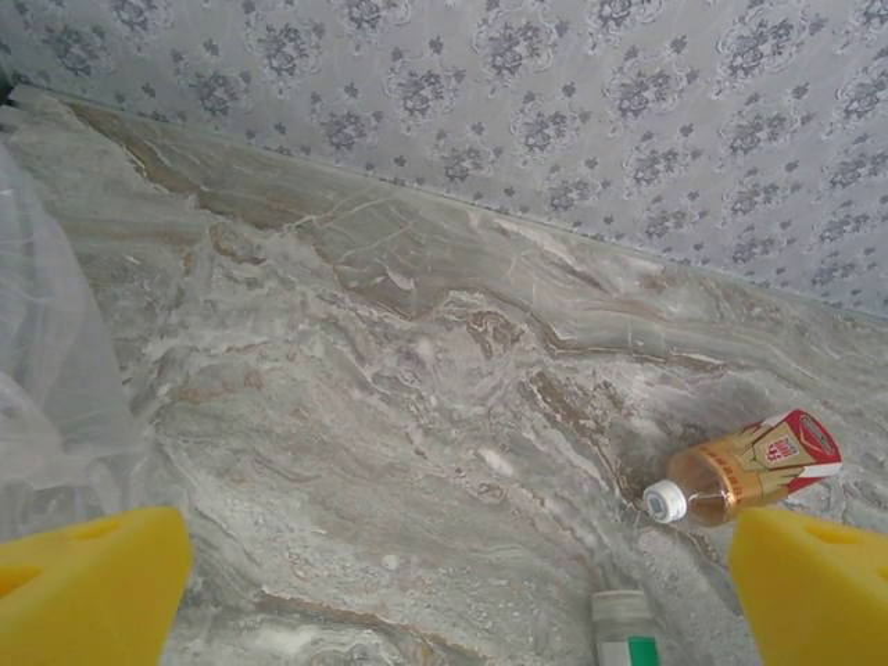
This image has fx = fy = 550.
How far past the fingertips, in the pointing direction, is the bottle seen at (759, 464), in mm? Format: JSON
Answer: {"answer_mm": 284}
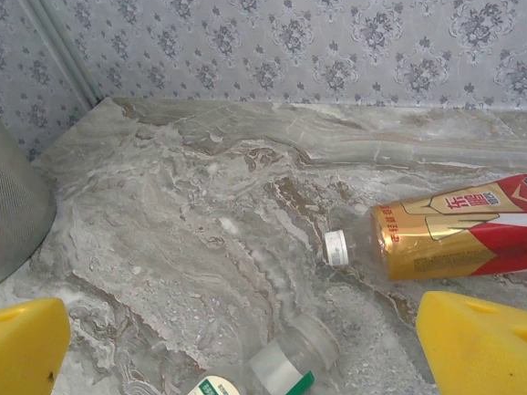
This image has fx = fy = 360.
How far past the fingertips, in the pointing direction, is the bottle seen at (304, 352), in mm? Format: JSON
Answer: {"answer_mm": 103}
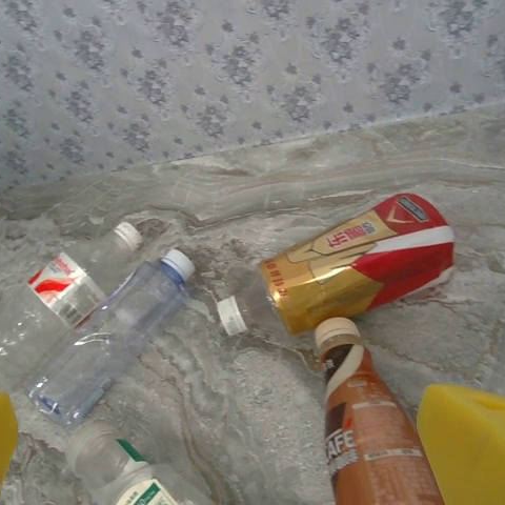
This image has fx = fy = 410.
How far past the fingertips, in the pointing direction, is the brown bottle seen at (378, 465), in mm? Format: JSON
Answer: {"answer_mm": 78}
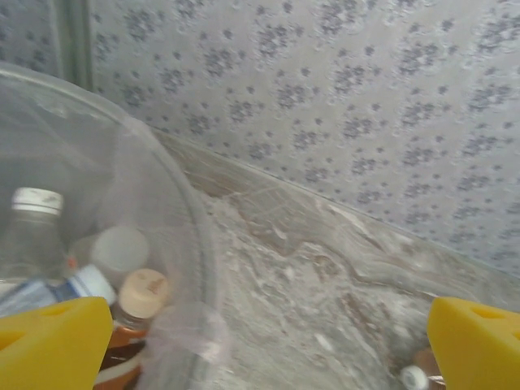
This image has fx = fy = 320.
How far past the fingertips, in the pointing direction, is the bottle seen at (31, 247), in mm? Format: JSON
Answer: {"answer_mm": 132}
